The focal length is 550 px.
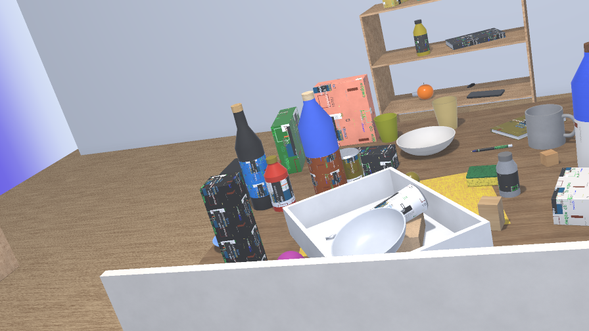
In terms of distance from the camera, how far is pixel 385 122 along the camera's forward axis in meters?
1.761

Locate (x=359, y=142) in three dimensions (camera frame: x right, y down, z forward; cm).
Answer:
(21.7, -7.8, 185.3)

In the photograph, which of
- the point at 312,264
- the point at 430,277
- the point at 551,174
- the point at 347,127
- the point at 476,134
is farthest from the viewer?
the point at 347,127

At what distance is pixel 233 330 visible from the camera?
100.5cm

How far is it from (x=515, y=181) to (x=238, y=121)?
2.312ft

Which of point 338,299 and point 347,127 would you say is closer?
point 338,299

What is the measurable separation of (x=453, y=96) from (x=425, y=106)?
2.294 ft

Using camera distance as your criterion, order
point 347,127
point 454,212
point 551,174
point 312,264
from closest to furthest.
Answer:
point 312,264
point 454,212
point 551,174
point 347,127

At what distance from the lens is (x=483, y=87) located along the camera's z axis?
98.20 inches

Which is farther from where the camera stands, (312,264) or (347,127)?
(347,127)

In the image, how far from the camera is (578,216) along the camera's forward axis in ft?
3.550

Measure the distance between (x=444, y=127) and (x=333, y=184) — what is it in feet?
1.570

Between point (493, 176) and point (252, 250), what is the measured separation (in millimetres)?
605

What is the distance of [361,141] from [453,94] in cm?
86.0

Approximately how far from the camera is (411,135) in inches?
67.23

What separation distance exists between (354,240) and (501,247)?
40.4cm

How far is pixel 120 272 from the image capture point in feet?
3.418

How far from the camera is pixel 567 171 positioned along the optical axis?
3.871 ft

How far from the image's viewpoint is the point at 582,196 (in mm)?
1072

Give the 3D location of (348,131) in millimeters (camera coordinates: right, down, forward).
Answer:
(181, -113, 1849)

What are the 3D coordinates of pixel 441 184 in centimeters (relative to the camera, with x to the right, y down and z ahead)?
(37.6, 4.8, 141.5)

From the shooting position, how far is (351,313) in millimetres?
911

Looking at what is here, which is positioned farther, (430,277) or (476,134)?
(476,134)
